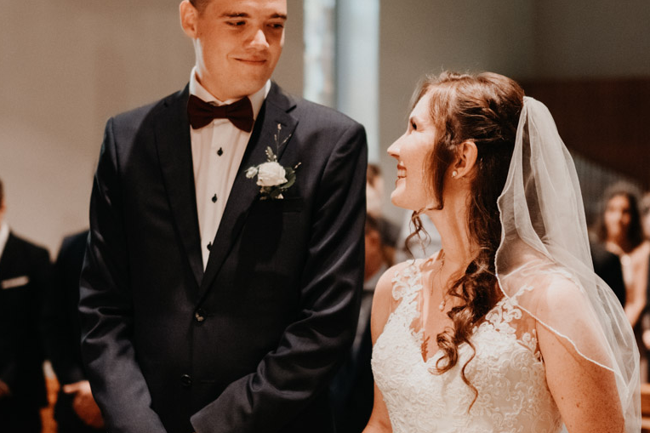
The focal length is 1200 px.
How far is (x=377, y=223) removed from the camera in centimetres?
516

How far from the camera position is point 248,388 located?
2.30 m

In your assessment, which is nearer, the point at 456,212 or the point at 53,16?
the point at 456,212

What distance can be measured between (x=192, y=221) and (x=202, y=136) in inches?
7.6

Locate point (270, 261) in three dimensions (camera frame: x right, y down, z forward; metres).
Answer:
(-0.11, 0.09, 2.39)

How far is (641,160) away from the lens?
11.3 metres

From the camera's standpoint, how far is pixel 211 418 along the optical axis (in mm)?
2279

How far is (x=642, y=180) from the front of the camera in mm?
11311

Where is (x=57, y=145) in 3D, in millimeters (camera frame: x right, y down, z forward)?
(-1502, -395, 6814)

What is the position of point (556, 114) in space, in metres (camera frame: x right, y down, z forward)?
(2.32, -1.02, 11.99)

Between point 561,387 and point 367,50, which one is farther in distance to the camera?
point 367,50

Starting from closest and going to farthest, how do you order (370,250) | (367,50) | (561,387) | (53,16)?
1. (561,387)
2. (370,250)
3. (53,16)
4. (367,50)

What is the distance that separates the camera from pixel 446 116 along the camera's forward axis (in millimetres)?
2239

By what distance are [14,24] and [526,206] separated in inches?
191

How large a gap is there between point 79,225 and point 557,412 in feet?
16.8

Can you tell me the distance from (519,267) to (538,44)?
11.0 m

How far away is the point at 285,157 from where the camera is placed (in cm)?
244

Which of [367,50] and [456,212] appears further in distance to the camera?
[367,50]

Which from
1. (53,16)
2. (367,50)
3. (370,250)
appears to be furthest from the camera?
(367,50)

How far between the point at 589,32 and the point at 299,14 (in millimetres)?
4786

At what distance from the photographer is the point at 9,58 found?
651cm

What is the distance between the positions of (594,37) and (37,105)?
24.5ft

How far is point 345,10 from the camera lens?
1011 centimetres
